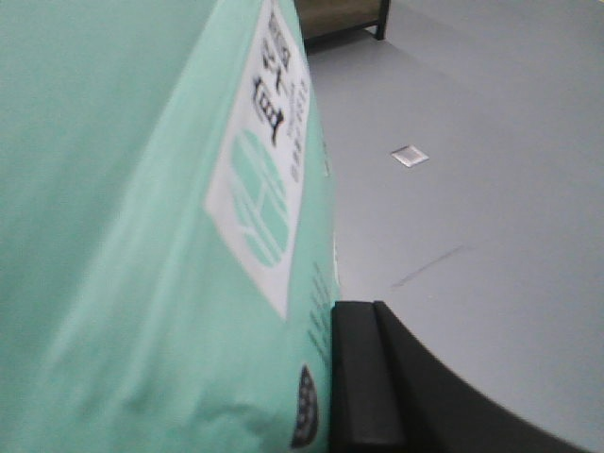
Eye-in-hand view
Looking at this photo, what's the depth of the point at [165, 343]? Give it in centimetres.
Its depth is about 7.2 cm.
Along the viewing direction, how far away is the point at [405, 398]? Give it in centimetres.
Estimated at 8.4 cm.
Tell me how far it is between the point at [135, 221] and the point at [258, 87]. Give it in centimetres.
~5.8 cm
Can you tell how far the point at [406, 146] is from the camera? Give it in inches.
Somewhere near 74.7 in.
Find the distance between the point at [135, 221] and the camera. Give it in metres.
About 0.080 m from the camera.
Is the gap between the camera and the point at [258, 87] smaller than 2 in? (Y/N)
N.
